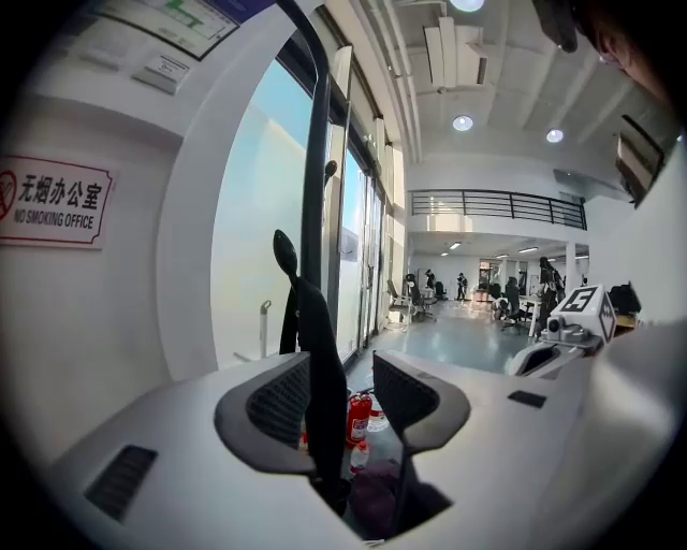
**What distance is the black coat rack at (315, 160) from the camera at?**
0.17 m

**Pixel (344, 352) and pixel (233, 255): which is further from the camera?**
Pixel (344, 352)

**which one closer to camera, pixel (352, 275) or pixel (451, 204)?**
Pixel (352, 275)

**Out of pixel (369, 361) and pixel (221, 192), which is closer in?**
Pixel (221, 192)

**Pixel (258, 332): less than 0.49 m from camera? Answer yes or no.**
No

